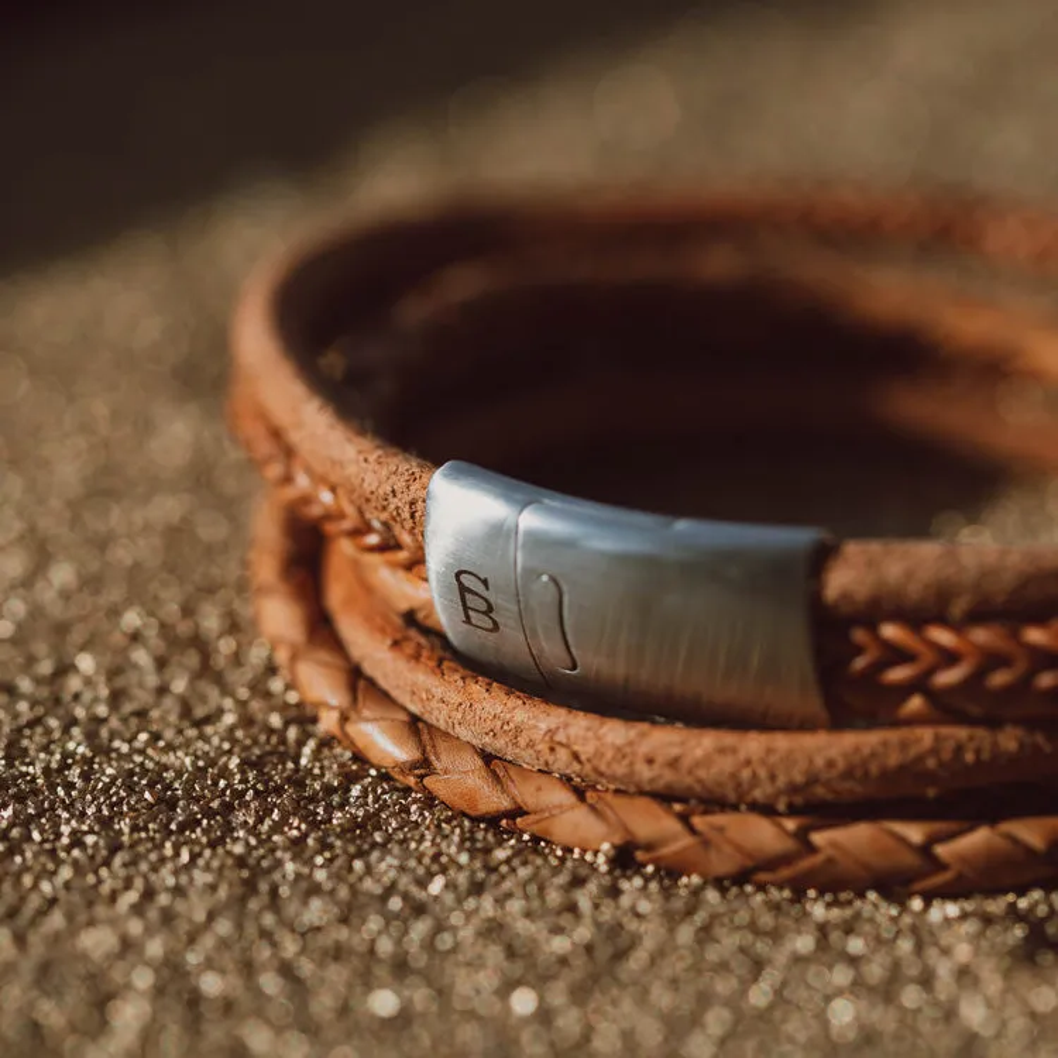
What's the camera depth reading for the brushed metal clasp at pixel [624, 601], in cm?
14.0
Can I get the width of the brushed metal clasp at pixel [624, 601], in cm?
1.2
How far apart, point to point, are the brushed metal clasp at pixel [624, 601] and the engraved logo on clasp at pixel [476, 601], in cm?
1.2
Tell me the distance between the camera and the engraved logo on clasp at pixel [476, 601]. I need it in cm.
14.8
